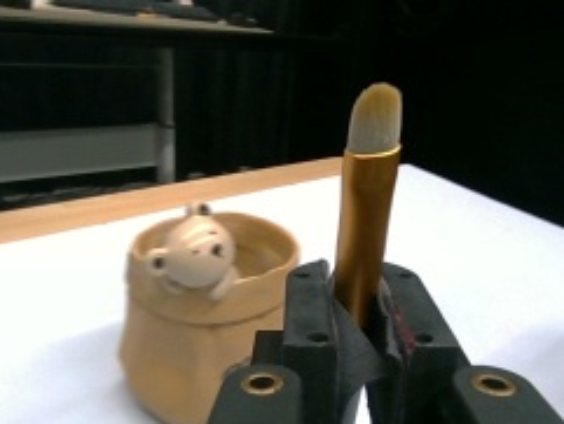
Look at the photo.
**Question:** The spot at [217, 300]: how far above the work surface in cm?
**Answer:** Around 7.2 cm.

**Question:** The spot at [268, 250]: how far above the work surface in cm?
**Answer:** Around 6.5 cm.

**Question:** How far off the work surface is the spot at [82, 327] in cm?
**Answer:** Around 0.0 cm.

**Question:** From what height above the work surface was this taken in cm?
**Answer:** Around 18.7 cm.

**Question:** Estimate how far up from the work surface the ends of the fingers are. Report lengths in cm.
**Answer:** Around 12.4 cm.

